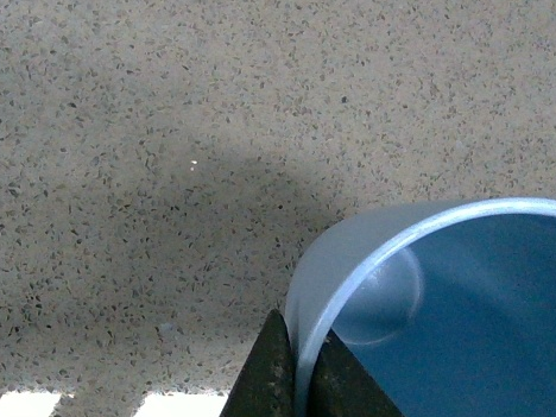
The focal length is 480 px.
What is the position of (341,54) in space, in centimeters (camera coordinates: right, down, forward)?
(3.2, -7.7, 24.8)

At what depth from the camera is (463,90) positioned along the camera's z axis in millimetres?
271

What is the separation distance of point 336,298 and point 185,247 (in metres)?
0.13

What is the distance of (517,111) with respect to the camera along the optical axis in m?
0.28

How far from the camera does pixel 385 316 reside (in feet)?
0.57

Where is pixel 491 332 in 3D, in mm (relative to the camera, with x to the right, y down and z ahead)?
(64, 37, 144)

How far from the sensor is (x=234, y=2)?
0.23 metres

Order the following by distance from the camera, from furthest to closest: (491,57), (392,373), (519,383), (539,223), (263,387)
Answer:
1. (491,57)
2. (392,373)
3. (519,383)
4. (539,223)
5. (263,387)

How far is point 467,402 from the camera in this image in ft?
0.46

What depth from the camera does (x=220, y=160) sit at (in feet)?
0.70

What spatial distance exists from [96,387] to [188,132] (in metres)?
0.11

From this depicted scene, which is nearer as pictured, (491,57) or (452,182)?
(452,182)

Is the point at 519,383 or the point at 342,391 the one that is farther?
the point at 519,383

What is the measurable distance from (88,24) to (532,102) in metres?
0.24

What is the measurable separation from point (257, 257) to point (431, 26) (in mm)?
164

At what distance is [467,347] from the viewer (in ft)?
0.49

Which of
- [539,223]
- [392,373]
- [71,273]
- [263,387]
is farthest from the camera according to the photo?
[71,273]

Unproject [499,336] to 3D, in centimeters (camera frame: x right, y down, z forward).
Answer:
(6.5, 3.8, 14.1)

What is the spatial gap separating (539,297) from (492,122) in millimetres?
171

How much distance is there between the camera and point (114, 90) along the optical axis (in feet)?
0.67

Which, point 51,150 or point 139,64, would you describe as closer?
point 51,150

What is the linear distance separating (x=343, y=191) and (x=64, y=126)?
5.08 inches

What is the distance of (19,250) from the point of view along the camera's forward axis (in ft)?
0.58
